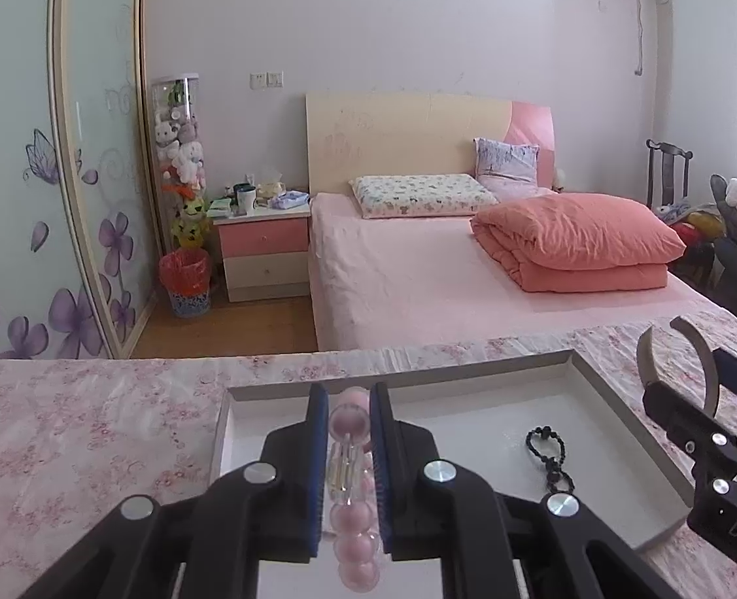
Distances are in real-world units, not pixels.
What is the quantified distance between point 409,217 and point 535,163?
0.98 metres

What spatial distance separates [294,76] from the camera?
1.86 m

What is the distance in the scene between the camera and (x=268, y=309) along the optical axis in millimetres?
1950

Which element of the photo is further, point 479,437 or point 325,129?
point 325,129

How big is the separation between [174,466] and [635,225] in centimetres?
145.6

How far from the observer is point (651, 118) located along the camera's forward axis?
229.8 centimetres

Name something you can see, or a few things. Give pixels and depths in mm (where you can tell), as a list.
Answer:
- grey tray (608, 398): 308 mm
- pink bead bracelet (351, 525)

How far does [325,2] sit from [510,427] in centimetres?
219.9

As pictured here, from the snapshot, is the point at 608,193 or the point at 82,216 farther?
the point at 608,193

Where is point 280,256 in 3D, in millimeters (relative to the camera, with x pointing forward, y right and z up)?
(1934, -429, 214)

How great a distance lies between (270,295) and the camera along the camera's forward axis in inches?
79.78

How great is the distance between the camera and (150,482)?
252 mm

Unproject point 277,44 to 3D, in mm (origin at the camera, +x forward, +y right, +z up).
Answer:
(1761, -460, 1335)

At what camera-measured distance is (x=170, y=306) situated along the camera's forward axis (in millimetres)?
1960

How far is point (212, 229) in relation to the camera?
1.92 meters

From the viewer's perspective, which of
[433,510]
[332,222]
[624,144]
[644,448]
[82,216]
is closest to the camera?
[433,510]

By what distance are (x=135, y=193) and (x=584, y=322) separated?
2.02 m

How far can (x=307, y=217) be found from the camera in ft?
6.14
